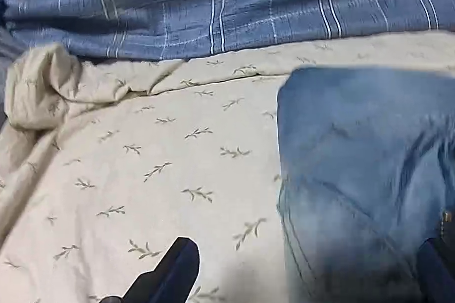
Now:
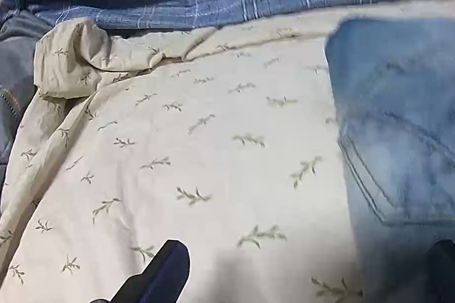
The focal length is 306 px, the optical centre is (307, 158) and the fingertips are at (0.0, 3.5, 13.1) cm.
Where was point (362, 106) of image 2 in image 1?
[299, 174]
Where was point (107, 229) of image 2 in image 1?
[66, 275]
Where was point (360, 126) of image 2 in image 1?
[295, 195]
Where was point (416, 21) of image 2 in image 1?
[370, 73]
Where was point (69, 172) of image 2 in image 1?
[34, 210]
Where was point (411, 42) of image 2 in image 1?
[361, 99]
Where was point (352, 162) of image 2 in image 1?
[287, 231]
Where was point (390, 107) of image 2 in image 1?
[326, 176]
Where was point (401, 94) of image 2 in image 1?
[340, 162]
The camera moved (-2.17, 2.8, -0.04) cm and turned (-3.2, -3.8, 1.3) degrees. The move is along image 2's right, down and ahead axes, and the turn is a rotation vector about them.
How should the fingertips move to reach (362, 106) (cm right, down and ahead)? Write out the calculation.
Match in image 1: (299, 174)
Lens distortion: small
With the camera's turn undone = (299, 174) rotated by (3.2, 3.8, -1.3) degrees = (319, 157)
Parallax in y = 157 - 106 = 51 px
Pixels from centre = 157 - 158 = -1 px
Depth = (focal length * move down - pixels from centre * move ahead) / parallax = (306 * 2.8 - (-1) * (-0.04)) / 51 = (856.8 - 0.04) / 51 = 856.76 / 51 = 16.8 cm
Right of the camera = (x - centre x) * depth / focal length = (362 - 307) * 16.8 / 306 = 3.0 cm
Down from the camera = (y - centre y) * depth / focal length = (106 - 158) * 16.8 / 306 = -2.9 cm
Offset = (right, down, depth) - fingertips = (3.0, -2.9, 16.8) - (0.0, 3.5, 13.1) = (3.0, -6.4, 3.7) cm
Would the fingertips close on that exact spot? no
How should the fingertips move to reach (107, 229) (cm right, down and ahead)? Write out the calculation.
Match in image 1: (66, 275)
Lens distortion: too large to triangulate
Estimated depth ≈ 16.2 cm
Right of the camera ≈ -12.8 cm
Down from the camera ≈ 4.6 cm
Offset = (right, down, depth) - fingertips = (-12.8, 4.6, 16.2) - (0.0, 3.5, 13.1) = (-12.8, 1.1, 3.1) cm
Would the fingertips close on that exact spot? no
